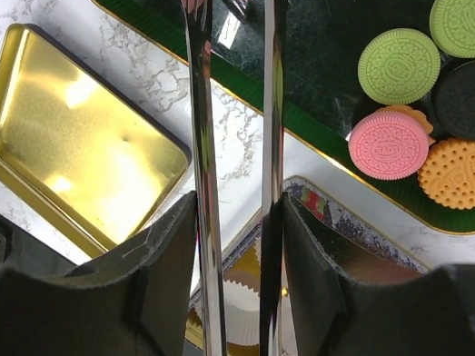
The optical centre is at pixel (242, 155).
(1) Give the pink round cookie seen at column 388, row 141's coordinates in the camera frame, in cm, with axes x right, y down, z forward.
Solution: 8.6, -0.8, 20.8
